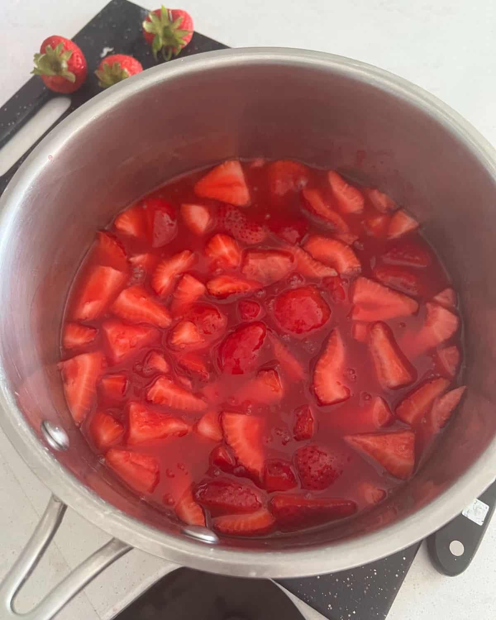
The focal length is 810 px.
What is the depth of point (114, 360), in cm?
36.9
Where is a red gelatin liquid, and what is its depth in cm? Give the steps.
Position in the image: (261, 346)
Endpoints: (63, 349), (460, 346)
Span in the image = sqrt((460 - 63)^2 + (349 - 346)^2) = 397 px
Physical span: about 18.1 cm
Depth = focal length * physical span / span in the image = 810 * 18.1 / 397 = 36.9 cm
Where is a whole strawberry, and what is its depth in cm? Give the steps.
Position in the image: (60, 64)
Endpoints: (45, 39), (75, 90)
Span in the image = sqrt((75 - 45)^2 + (90 - 39)^2) = 59 px
Physical span: about 2.9 cm
Depth = focal length * physical span / span in the image = 810 * 2.9 / 59 = 39.8 cm
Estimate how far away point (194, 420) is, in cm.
35.8
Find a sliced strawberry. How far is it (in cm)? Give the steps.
Position in the image: (308, 510)
Endpoints: (271, 511), (356, 508)
Span in the image = sqrt((356 - 271)^2 + (511 - 508)^2) = 85 px
Physical span: about 3.6 cm
Depth = focal length * physical span / span in the image = 810 * 3.6 / 85 = 34.3 cm
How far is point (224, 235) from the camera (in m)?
0.389
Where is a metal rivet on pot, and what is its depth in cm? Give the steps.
Position in the image: (200, 534)
Endpoints: (182, 528), (218, 540)
Span in the image = sqrt((218 - 182)^2 + (540 - 528)^2) = 38 px
Physical span: about 1.5 cm
Depth = focal length * physical span / span in the image = 810 * 1.5 / 38 = 32.0 cm
